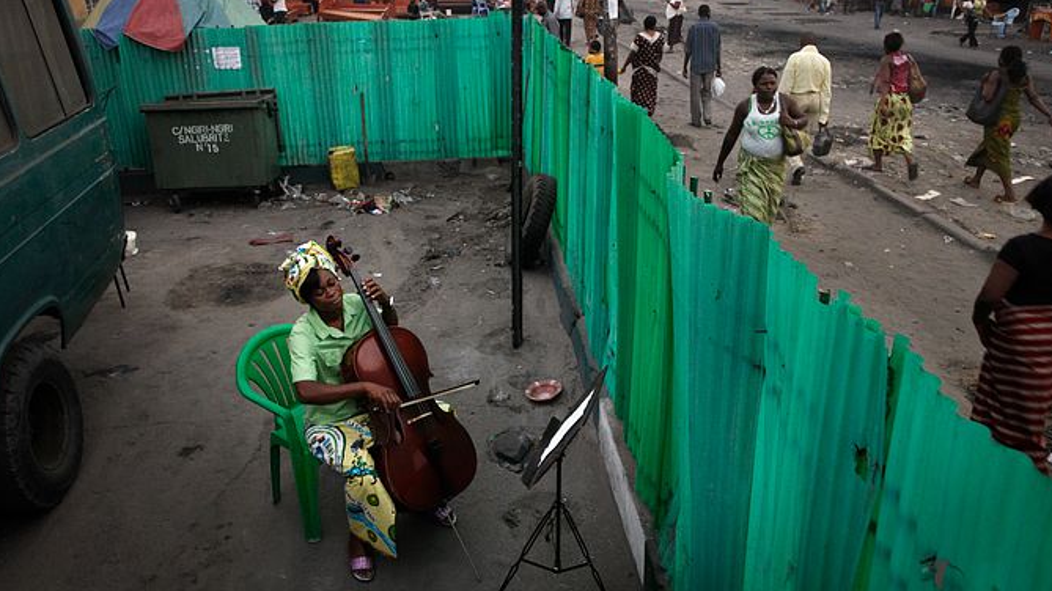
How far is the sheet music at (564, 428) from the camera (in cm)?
303.1
